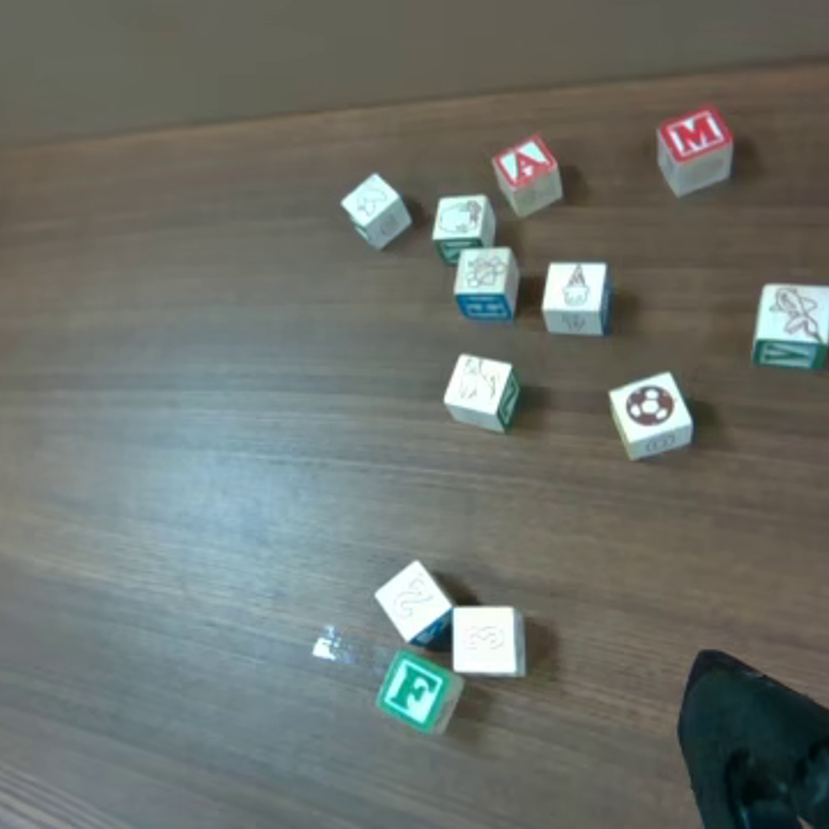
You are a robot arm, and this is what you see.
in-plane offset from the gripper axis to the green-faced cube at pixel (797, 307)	0.23 m to the right; 0.03 m down
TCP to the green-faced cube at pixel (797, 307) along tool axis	0.27 m
